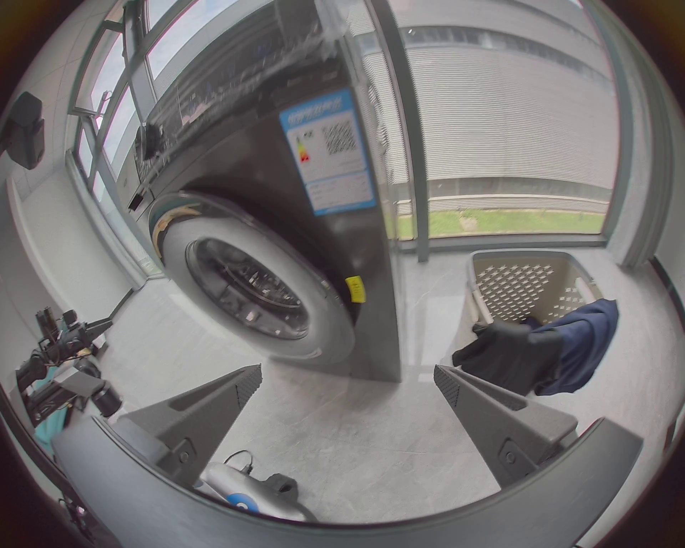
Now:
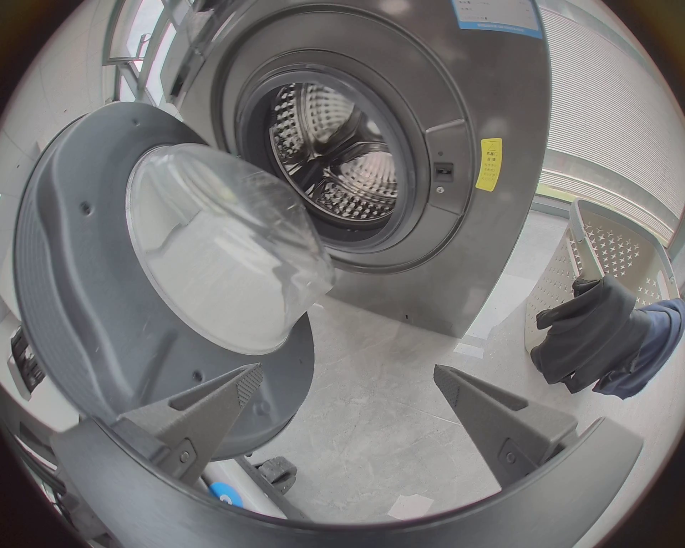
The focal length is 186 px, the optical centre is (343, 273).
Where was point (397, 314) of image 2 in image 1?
[343, 372]
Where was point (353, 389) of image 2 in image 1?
[320, 442]
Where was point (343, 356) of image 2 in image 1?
[305, 415]
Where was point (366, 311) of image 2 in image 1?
[320, 372]
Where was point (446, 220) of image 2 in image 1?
[346, 316]
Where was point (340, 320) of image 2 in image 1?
[299, 384]
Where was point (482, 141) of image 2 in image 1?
[346, 278]
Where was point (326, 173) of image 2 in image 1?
hidden
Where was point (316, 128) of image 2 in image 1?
hidden
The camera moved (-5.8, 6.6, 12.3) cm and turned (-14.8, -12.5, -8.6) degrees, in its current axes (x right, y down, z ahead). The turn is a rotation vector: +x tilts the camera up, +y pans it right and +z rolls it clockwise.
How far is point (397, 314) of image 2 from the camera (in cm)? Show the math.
Same point in image 1: (343, 372)
Lens distortion: too large to triangulate
Estimated depth: about 51.0 cm
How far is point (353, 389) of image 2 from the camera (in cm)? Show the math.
Same point in image 1: (320, 442)
Lens distortion: too large to triangulate
Estimated depth: about 48.0 cm
